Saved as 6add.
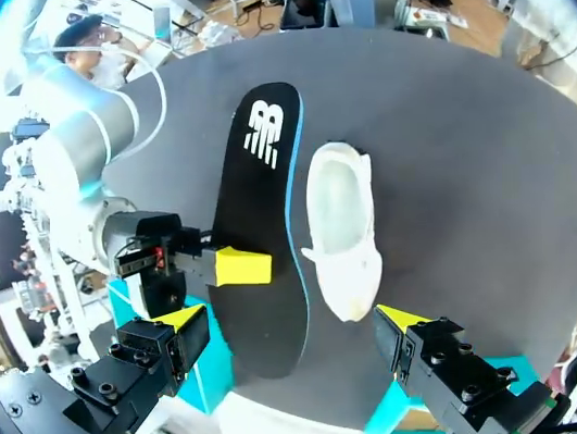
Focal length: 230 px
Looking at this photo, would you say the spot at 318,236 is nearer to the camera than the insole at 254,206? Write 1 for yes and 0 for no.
0
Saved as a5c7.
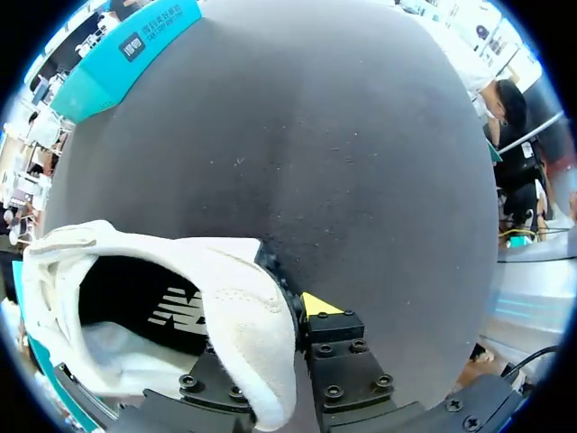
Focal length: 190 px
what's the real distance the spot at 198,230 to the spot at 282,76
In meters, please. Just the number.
0.193
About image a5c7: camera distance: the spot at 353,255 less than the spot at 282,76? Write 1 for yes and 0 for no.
1
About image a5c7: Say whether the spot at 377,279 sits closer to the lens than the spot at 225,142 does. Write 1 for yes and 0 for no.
1
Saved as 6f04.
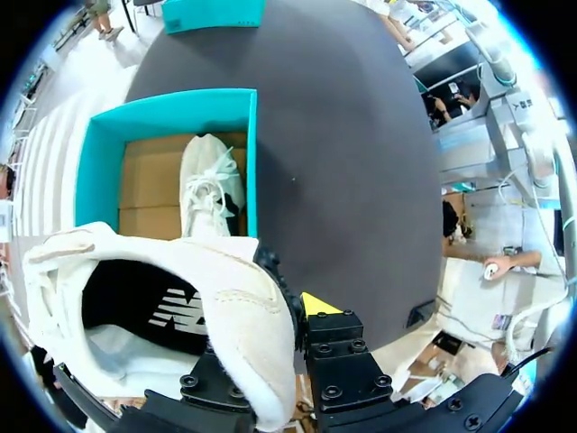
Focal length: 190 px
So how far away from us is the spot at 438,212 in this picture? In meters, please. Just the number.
0.507
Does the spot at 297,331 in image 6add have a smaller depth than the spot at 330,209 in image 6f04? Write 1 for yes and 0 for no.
1
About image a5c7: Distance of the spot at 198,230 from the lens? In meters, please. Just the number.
0.155
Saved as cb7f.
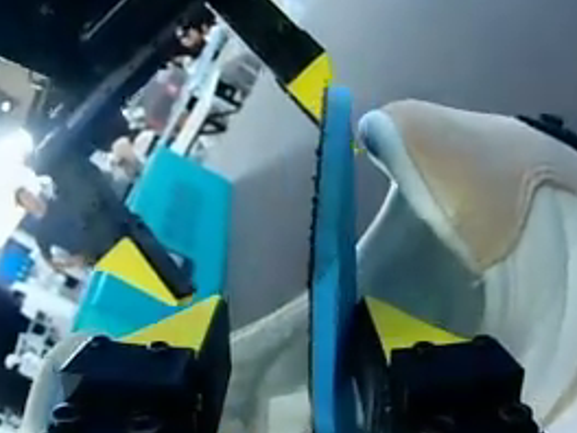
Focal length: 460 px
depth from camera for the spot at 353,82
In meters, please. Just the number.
0.474
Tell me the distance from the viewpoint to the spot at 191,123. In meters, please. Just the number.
2.313
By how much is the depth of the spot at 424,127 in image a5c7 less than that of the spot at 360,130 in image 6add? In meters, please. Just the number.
0.200
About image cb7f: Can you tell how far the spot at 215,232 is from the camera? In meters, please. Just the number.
0.643
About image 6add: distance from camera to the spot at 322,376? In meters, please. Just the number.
0.436
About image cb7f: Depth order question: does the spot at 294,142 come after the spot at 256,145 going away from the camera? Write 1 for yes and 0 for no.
0
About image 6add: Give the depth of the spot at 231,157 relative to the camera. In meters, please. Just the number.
0.173
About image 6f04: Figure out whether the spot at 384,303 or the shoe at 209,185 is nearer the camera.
shoe at 209,185
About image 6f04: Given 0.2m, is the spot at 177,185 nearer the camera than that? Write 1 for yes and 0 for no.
0
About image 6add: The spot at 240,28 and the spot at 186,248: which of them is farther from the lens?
spot at 240,28
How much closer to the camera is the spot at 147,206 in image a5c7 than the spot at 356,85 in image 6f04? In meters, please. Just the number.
0.260
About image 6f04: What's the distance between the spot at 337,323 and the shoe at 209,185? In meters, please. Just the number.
0.240
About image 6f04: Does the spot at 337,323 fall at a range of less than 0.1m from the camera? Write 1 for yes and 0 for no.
1
